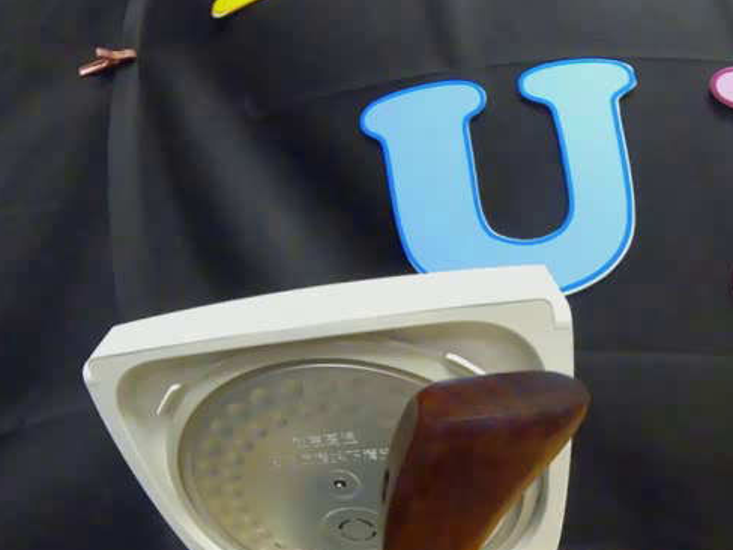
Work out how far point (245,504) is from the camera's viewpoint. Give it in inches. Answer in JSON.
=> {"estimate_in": 9.6}
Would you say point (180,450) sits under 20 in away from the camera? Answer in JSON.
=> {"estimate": true}
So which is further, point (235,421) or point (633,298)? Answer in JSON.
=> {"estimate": "point (633,298)"}
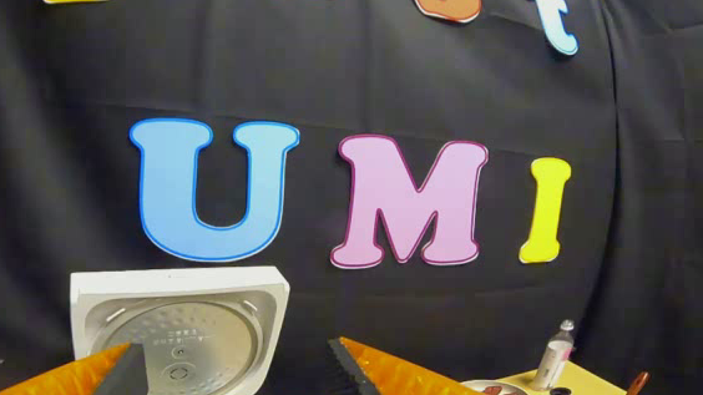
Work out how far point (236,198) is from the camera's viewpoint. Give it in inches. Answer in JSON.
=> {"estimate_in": 29.3}
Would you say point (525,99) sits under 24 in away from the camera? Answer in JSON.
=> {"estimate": false}
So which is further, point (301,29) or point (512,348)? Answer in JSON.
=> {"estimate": "point (512,348)"}
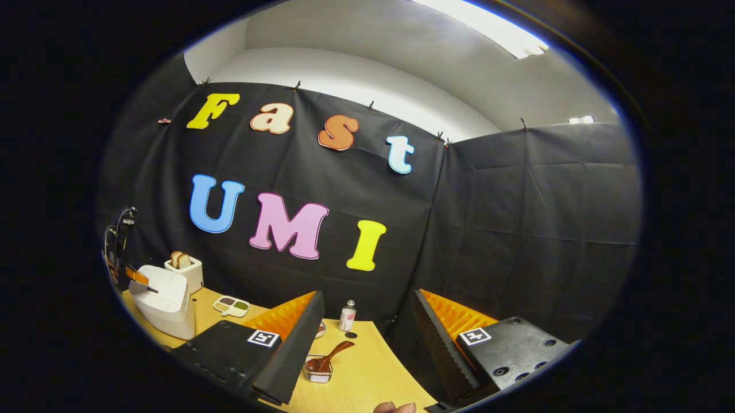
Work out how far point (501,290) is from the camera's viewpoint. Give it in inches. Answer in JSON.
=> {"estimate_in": 21.5}
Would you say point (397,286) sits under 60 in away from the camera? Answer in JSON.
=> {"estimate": true}
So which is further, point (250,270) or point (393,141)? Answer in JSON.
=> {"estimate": "point (393,141)"}
